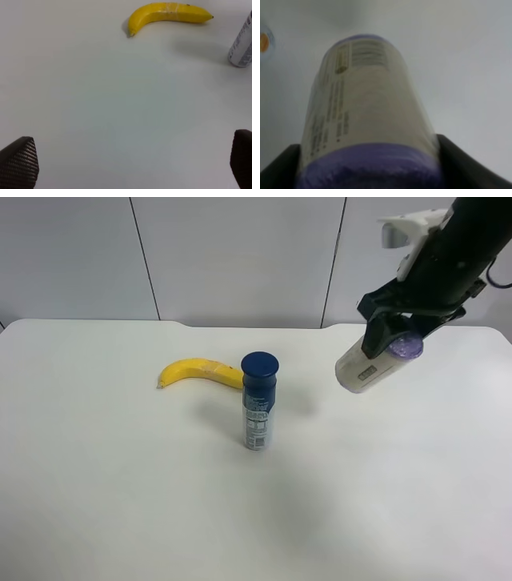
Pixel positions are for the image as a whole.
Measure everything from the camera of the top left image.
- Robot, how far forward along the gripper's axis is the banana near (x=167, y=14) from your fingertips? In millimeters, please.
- 415 mm
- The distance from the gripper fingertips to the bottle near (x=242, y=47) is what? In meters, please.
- 0.374 m
